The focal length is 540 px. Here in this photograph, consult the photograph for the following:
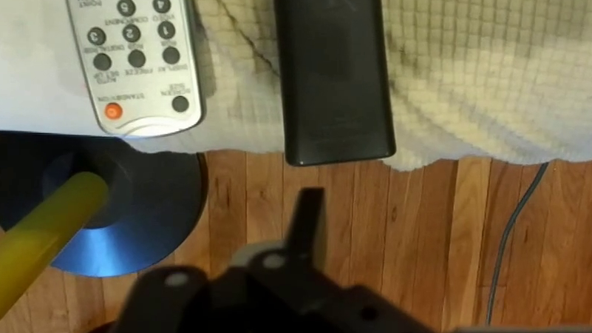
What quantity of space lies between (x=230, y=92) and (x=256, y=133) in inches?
1.34

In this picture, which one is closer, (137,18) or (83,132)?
(137,18)

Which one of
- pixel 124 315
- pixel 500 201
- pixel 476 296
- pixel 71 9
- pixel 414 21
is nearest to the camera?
pixel 124 315

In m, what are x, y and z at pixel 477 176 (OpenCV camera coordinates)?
(0.333, 0.019, 0.964)

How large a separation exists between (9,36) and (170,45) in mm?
81

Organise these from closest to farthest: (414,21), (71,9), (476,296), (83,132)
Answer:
(71,9)
(414,21)
(83,132)
(476,296)

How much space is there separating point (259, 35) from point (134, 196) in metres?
0.692

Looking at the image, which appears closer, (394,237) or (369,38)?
(369,38)

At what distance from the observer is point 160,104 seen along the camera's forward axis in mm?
250

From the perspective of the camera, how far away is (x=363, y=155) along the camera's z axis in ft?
0.824

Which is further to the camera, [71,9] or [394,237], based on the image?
[394,237]

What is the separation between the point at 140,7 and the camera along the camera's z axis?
23.8cm

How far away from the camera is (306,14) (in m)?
0.241

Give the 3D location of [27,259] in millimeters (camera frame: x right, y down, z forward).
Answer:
(-303, 106, 670)

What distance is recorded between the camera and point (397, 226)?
0.997 metres

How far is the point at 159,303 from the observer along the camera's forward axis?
0.346ft

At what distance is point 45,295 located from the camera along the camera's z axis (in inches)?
40.88

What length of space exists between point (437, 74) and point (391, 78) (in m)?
0.024

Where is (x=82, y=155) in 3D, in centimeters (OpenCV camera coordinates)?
(-32.2, -1.8, 87.9)

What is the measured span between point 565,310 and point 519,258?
173 mm

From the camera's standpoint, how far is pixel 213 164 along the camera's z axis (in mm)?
950

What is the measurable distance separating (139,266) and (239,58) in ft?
2.487

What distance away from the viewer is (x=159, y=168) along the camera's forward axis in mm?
892
